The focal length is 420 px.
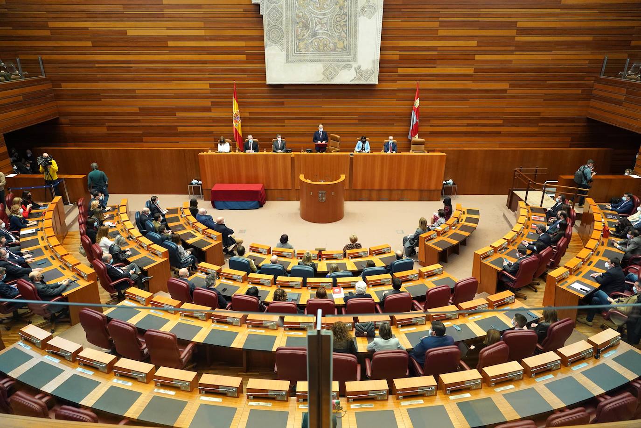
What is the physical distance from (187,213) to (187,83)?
17.1 feet

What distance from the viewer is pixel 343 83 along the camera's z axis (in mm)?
13148

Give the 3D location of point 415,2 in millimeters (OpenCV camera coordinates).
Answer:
(2789, -6203, 12469)

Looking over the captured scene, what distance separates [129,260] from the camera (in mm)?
7629

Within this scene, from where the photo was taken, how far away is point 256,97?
13477 millimetres

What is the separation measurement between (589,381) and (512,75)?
11746mm

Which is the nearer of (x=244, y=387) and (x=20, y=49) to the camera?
(x=244, y=387)

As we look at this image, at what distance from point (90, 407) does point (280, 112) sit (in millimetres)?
11204

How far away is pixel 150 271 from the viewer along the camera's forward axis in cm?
748

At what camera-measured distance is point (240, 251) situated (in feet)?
25.2

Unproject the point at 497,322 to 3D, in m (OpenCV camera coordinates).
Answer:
(2.17, 1.33, 5.21)

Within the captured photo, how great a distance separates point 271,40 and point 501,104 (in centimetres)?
749

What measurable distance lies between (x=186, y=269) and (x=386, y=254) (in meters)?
3.88

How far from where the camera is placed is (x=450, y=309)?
5980 mm

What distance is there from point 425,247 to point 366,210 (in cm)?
356

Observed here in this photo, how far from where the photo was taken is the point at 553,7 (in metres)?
12.5

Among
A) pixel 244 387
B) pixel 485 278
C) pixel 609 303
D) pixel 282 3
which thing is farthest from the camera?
pixel 282 3

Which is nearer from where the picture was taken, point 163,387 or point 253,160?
point 163,387

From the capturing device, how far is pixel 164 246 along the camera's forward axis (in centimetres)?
818

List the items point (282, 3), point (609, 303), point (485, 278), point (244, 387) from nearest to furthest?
1. point (244, 387)
2. point (609, 303)
3. point (485, 278)
4. point (282, 3)

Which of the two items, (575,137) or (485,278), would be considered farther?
(575,137)

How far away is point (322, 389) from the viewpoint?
2094mm

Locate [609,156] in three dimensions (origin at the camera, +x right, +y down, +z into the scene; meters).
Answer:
(9.03, -1.79, 13.26)
